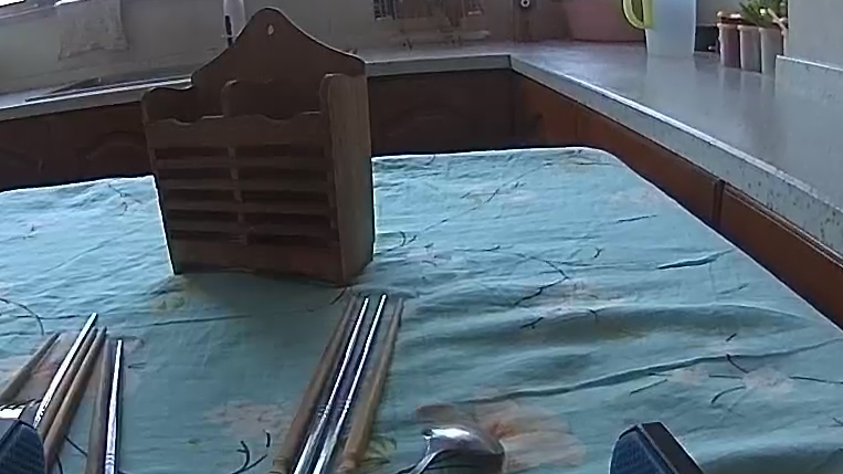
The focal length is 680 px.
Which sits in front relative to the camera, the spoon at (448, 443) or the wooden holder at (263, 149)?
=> spoon
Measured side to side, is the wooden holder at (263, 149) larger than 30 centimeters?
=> no
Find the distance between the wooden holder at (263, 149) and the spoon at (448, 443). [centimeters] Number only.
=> 23.7
